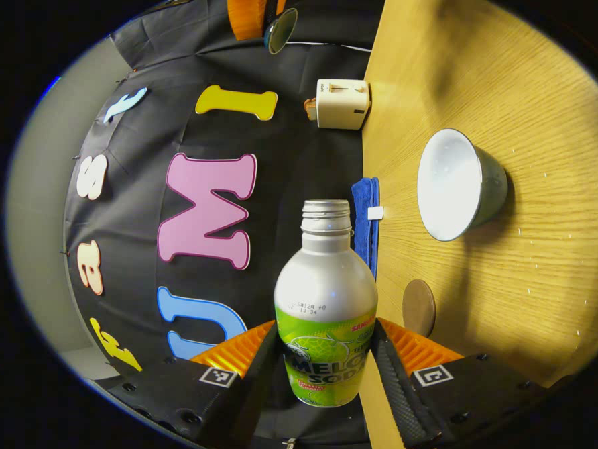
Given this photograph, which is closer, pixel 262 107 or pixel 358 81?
pixel 358 81

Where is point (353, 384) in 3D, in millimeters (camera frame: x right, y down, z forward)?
(35, 137, 114)

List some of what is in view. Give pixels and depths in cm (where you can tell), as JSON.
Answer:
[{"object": "bottle", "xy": [326, 307], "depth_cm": 9.7}, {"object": "coaster", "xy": [418, 307], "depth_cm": 22.3}, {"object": "counter", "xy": [499, 260], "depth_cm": 10.3}, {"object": "open cup", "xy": [457, 183]}]

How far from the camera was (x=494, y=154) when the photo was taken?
103 millimetres

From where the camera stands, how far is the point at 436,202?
0.412 feet

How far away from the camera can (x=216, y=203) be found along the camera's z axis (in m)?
0.585

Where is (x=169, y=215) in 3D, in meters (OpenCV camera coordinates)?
(-0.414, -0.033, 0.590)

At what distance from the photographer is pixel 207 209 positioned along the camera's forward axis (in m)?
0.586

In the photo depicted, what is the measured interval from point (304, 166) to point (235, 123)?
11.32 inches

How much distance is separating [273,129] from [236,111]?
16.1 cm

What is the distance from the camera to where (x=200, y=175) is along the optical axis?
590mm

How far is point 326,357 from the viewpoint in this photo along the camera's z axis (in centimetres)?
10.0

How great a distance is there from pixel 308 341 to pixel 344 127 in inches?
26.51

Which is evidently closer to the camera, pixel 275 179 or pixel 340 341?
pixel 340 341

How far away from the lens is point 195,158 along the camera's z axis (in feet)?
1.958

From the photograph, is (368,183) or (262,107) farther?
(262,107)

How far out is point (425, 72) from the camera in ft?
0.599

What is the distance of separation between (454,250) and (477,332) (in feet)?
0.319
